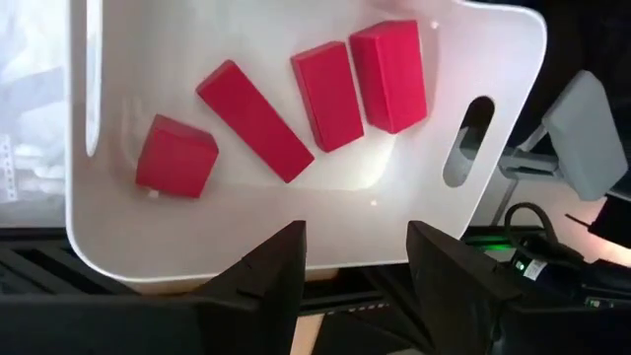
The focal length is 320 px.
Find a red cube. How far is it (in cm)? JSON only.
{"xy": [385, 44], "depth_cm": 16.7}
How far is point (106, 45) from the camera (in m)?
0.147
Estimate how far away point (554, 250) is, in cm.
34.1
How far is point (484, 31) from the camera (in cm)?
16.3
